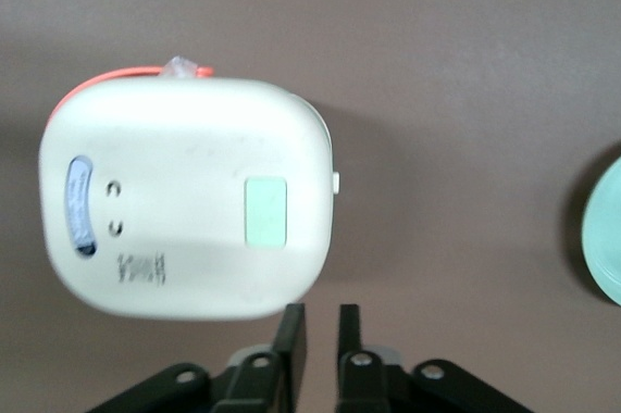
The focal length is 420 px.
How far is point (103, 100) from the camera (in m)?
0.251
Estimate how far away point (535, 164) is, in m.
0.445
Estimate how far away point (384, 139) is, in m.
0.439
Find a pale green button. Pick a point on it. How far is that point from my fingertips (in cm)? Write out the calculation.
Where the fingertips would meet: at (326, 316), depth ≈ 15.5 cm
Pale green button: at (264, 192), depth ≈ 25.7 cm
Ahead = object depth - fingertip depth = 25.7 - 15.5 = 10.2 cm
Right of the fingertips ≈ -4.4 cm
Down from the fingertips ≈ -4.1 cm
Straight-line distance = √(ahead² + right² + down²) = √(10.2² + (-4.4)² + (-4.1)²) = 11.8 cm
